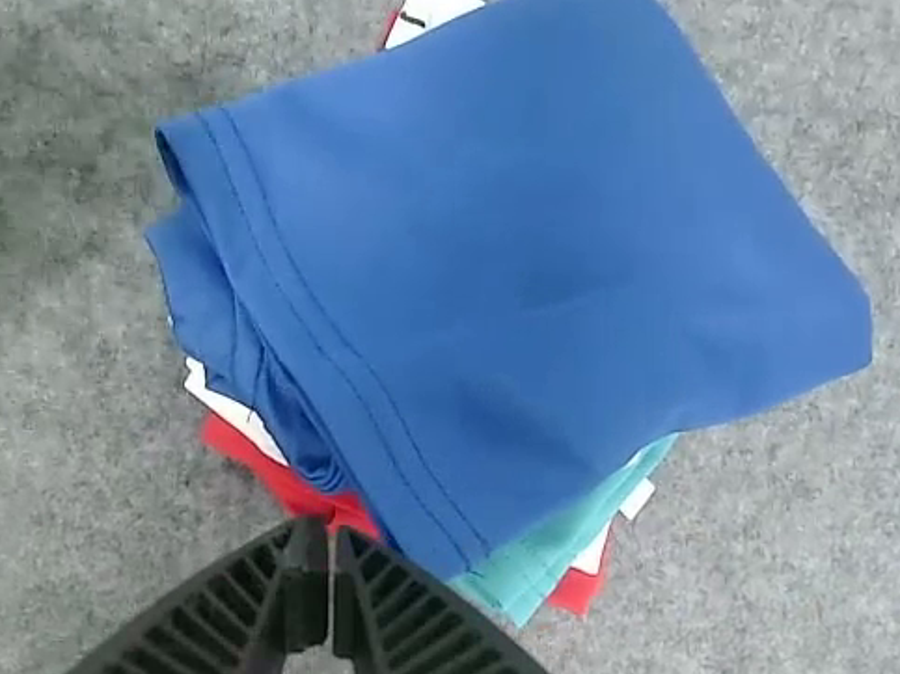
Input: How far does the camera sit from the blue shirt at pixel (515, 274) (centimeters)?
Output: From the lens, the blue shirt at pixel (515, 274) is about 23.0 cm away.
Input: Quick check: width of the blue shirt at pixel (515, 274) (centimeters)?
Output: The blue shirt at pixel (515, 274) is roughly 16.8 cm across.
